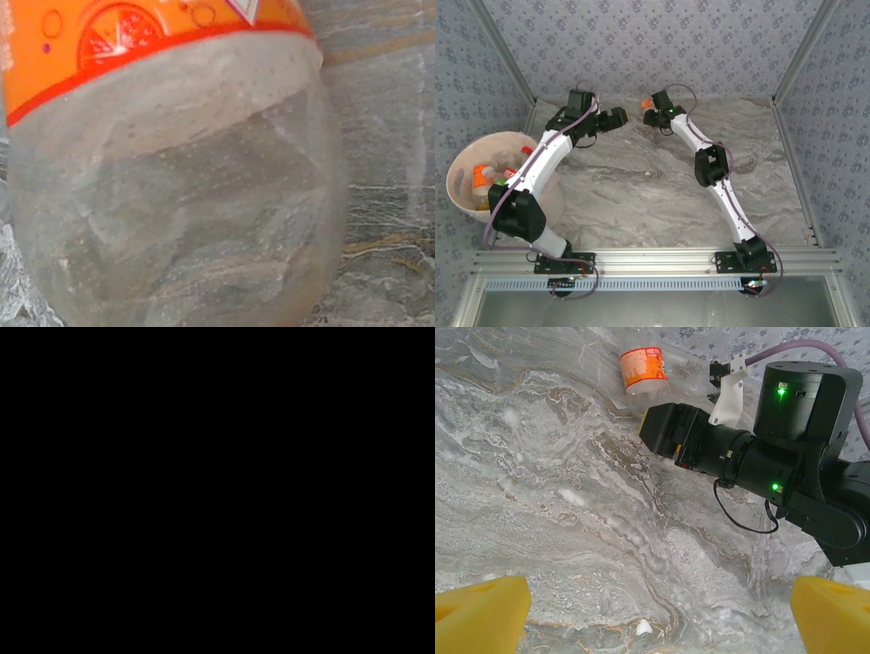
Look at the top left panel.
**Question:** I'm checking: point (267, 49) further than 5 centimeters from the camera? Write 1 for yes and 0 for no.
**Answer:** 1

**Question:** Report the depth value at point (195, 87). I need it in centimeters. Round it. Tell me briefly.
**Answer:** From the lens, point (195, 87) is about 7 centimeters away.

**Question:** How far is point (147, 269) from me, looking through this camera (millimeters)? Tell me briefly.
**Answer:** Point (147, 269) sits 73 millimeters from the camera.

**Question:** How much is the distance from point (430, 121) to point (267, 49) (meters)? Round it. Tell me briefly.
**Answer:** The actual distance between point (430, 121) and point (267, 49) is close to 0.05 meters.

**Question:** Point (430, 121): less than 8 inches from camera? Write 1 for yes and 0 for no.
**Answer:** 1

